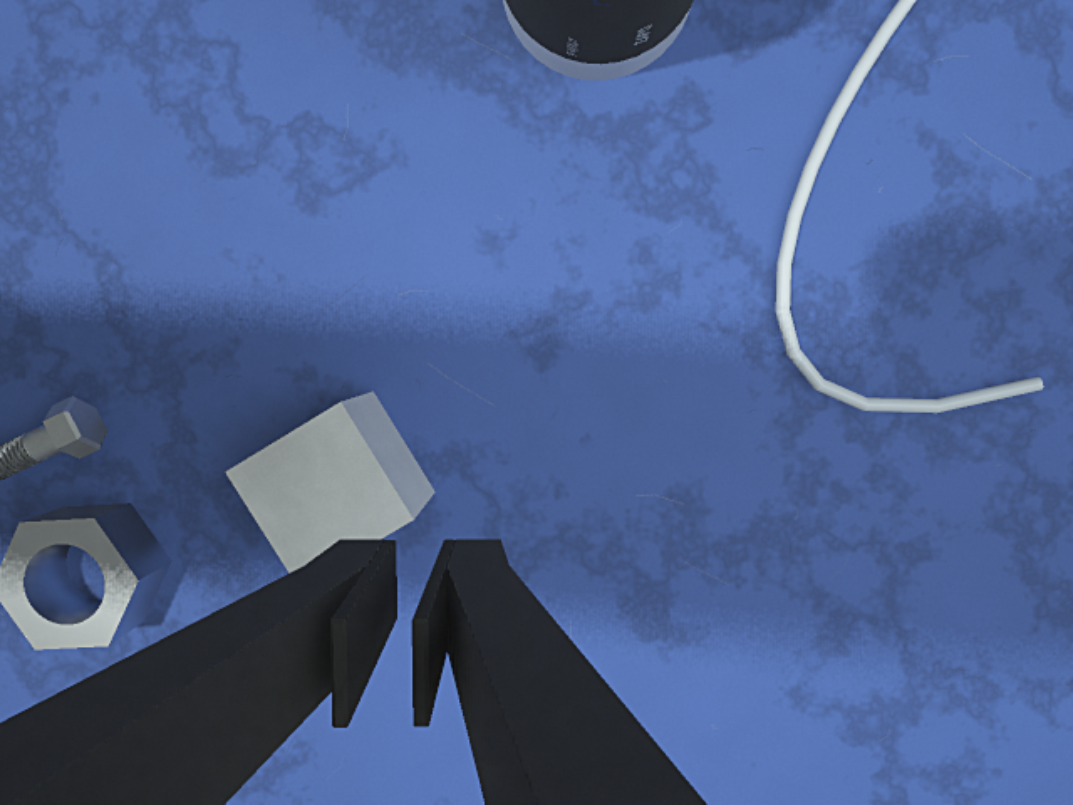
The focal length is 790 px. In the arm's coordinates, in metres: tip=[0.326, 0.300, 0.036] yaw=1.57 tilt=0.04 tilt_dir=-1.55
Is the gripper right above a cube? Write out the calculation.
Cube: at (332, 482)
Where the gripper would land: (476, 479)
Error right in the picture ≈ -0.034 m
Error up in the picture ≈ 0.006 m
Picture right, in the arm's axes = (cos(yaw), sin(yaw)) = (cos(1.57), sin(1.57)) = (0.001, 1.000)
Picture up, in the arm's axes = (-sin(yaw), cos(yaw)) = (-1.000, 0.001)
Move = error right * picture right + error up * picture up = -0.034 * (0.001, 1.000) + 0.006 * (-1.000, 0.001) = (-0.006, -0.034) m
Target = tip + move = (0.326, 0.300) + (-0.006, -0.034) = (0.320, 0.266) m
Length of the move = sqrt((-0.006)^2 + (-0.034)^2) = 0.035 m
Lined up (within 0.02 m)? 0.035 >= 0.02, so no
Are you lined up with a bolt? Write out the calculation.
Bolt: at (57, 433)
Where the gripper would land: (476, 479)
Error right in the picture ≈ -0.122 m
Error up in the picture ≈ 0.017 m
Picture right, in the arm's axes = (cos(yaw), sin(yaw)) = (cos(1.57), sin(1.57)) = (0.001, 1.000)
Picture up, in the arm's axes = (-sin(yaw), cos(yaw)) = (-1.000, 0.001)
Move = error right * picture right + error up * picture up = -0.122 * (0.001, 1.000) + 0.017 * (-1.000, 0.001) = (-0.017, -0.122) m
Target = tip + move = (0.326, 0.300) + (-0.017, -0.122) = (0.309, 0.178) m
Length of the move = sqrt((-0.017)^2 + (-0.122)^2) = 0.123 m
Lined up (within 0.02 m)? 0.123 >= 0.02, so no
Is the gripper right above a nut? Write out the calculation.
Nut: at (52, 589)
Where the gripper would land: (476, 479)
Error right in the picture ≈ -0.130 m
Error up in the picture ≈ -0.033 m
Picture right, in the arm's axes = (cos(yaw), sin(yaw)) = (cos(1.57), sin(1.57)) = (0.001, 1.000)
Picture up, in the arm's axes = (-sin(yaw), cos(yaw)) = (-1.000, 0.001)
Move = error right * picture right + error up * picture up = -0.130 * (0.001, 1.000) + (-0.033) * (-1.000, 0.001) = (0.033, -0.130) m
Target = tip + move = (0.326, 0.300) + (0.033, -0.130) = (0.359, 0.170) m
Length of the move = sqrt(0.033^2 + (-0.130)^2) = 0.134 m
Lined up (within 0.02 m)? 0.134 >= 0.02, so no
